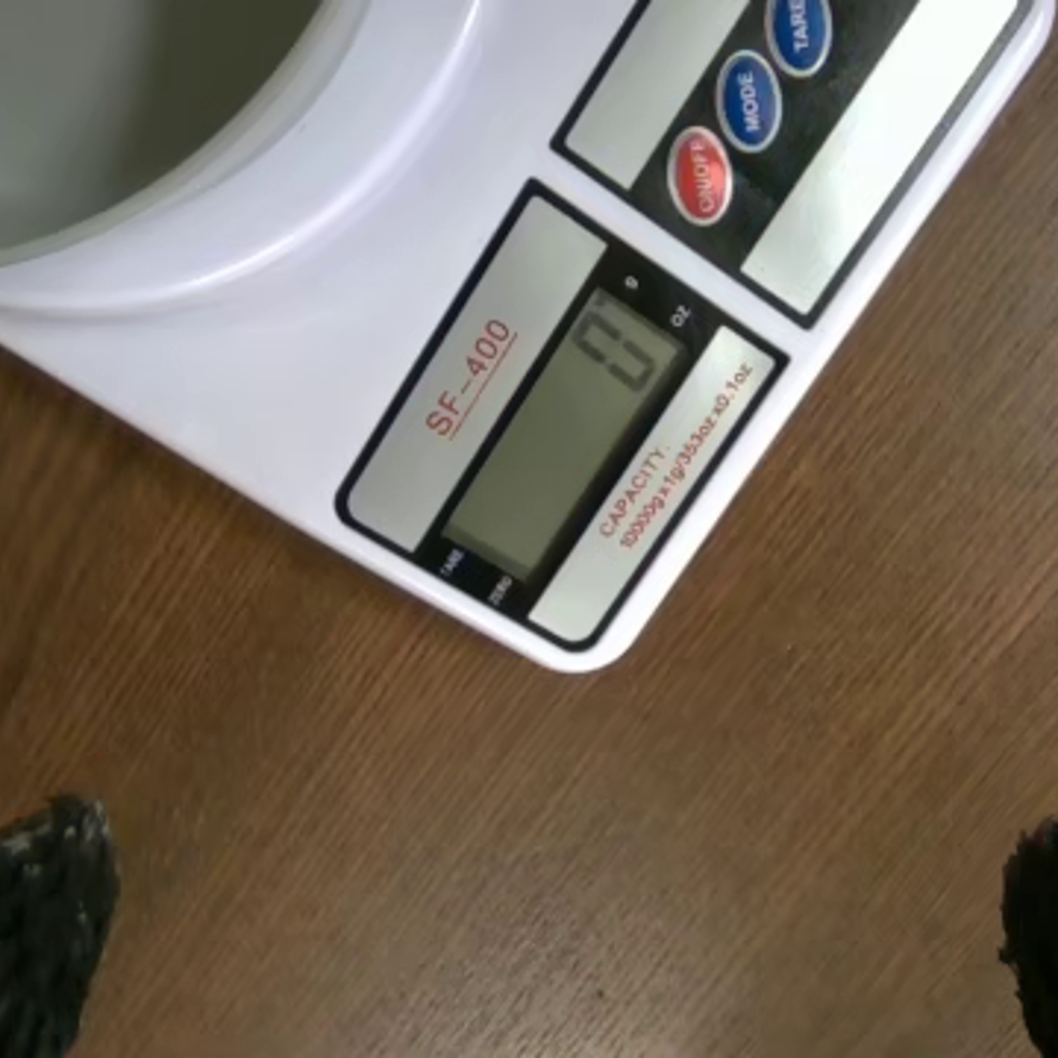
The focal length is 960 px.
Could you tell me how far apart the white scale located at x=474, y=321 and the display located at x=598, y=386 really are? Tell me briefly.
It's about 1.0 inches.
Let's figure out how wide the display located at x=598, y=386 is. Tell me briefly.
Something like 0.7 inches.
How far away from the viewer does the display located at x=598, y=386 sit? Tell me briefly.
Estimated at 6.7 inches.
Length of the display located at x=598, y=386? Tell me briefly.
Somewhere around 2.0 inches.
